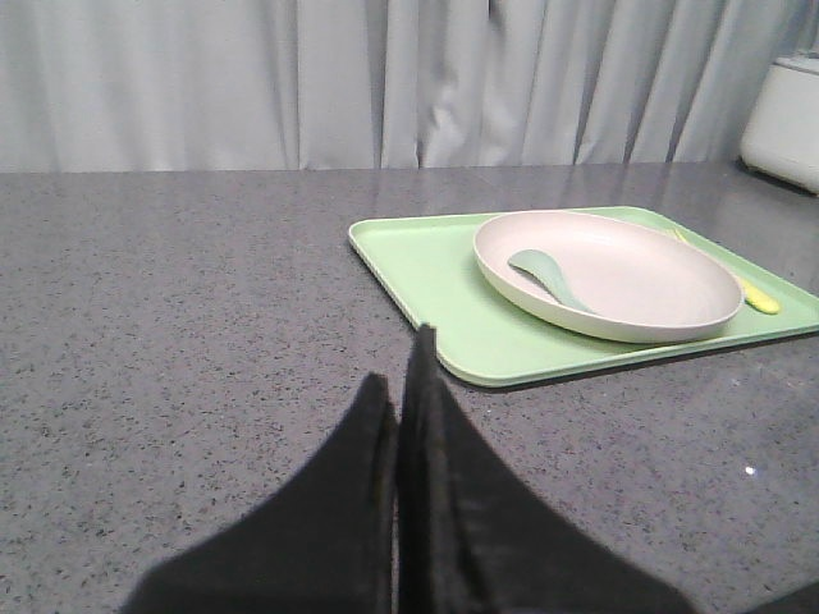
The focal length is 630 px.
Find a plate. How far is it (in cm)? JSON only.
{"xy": [653, 288], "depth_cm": 57.1}
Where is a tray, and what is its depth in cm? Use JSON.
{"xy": [493, 346], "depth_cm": 45.5}
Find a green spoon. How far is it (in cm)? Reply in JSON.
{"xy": [532, 261], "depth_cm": 55.8}
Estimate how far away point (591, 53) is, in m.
0.892
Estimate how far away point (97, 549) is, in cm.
27.8
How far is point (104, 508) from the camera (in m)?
0.298
